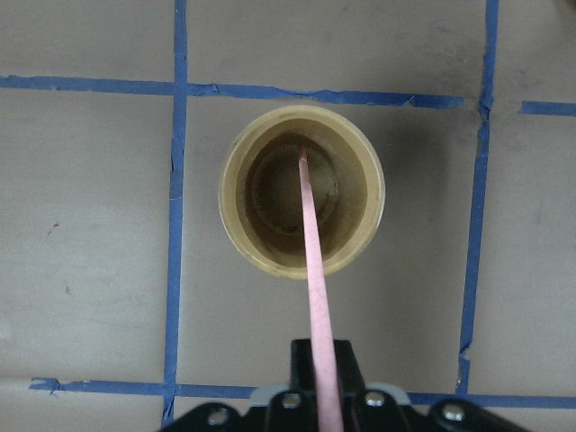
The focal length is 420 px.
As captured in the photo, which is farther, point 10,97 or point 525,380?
point 525,380

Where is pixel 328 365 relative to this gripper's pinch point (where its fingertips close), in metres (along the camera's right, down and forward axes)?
(0.001, -0.010, -0.022)

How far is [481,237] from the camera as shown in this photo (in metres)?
0.333

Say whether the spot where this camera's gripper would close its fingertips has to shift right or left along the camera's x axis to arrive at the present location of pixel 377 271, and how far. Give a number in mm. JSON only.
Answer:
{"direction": "right", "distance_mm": 57}

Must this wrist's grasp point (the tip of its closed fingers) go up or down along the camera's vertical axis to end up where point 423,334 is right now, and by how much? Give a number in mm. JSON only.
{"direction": "down", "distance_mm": 38}

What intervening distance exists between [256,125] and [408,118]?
169 millimetres

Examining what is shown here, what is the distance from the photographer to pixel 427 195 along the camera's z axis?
0.330 m

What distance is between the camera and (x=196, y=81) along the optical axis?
1.051 ft

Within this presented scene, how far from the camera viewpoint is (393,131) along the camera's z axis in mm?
326

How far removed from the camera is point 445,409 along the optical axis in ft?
0.347

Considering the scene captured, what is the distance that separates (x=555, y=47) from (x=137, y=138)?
0.334 m

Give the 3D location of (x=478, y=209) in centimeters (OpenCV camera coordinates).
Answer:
(14.7, -0.3, 33.1)

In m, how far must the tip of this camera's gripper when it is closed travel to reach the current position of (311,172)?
0.180

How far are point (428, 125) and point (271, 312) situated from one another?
19.4 cm

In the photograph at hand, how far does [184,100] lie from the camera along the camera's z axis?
321 mm

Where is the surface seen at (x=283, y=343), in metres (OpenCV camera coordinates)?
(-0.008, 0.105, 0.336)

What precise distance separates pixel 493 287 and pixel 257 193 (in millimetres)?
205

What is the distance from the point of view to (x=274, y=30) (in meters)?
0.319

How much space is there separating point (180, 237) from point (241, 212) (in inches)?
4.80

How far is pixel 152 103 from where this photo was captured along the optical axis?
32.1 cm

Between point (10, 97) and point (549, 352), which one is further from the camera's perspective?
point (549, 352)

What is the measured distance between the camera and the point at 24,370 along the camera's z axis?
0.335 meters

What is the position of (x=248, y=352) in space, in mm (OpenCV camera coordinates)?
(-36, 113, 337)

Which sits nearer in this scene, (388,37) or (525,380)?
(388,37)

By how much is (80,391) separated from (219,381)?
0.113 m
